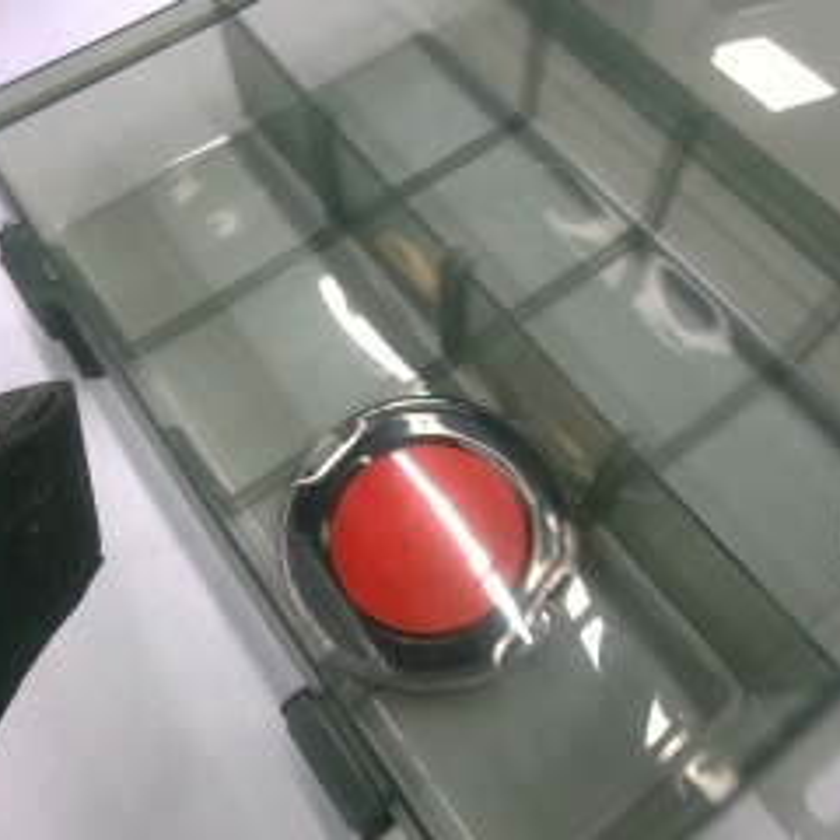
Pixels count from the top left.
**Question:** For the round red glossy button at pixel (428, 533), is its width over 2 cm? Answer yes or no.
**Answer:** Yes

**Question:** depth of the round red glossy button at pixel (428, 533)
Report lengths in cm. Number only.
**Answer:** 15.8

